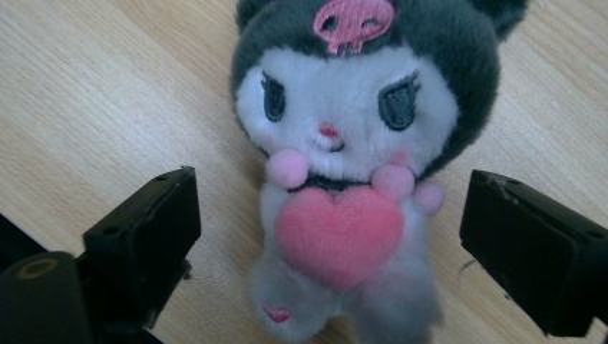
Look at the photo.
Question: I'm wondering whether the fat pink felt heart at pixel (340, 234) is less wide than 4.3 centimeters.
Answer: yes

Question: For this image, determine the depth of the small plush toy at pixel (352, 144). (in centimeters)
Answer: ~7.4 centimeters

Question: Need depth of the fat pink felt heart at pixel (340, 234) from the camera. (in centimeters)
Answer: ~7.1 centimeters

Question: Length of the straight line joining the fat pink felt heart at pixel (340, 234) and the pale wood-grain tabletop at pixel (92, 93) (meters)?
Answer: ~0.110 meters

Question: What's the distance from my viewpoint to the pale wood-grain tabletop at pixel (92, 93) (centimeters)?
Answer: ~11.8 centimeters

